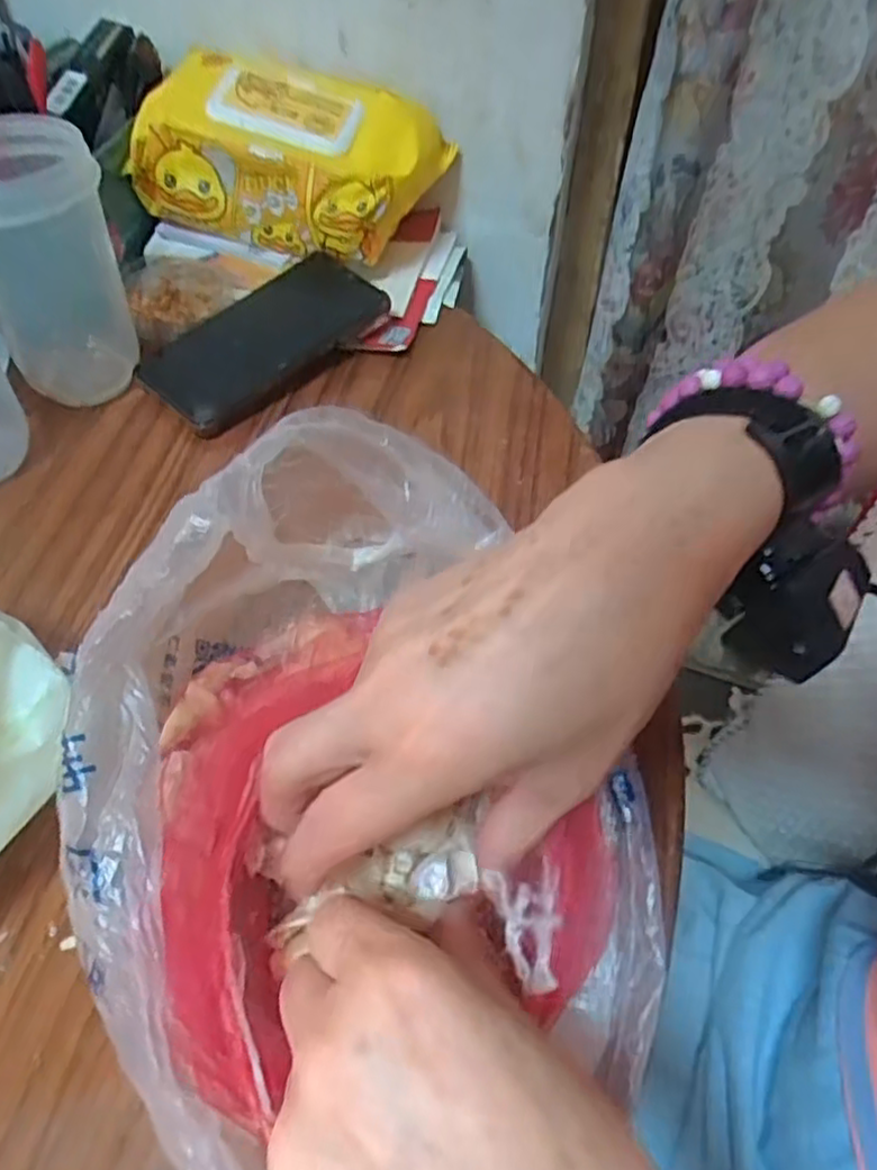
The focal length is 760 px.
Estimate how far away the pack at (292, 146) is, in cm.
52.8
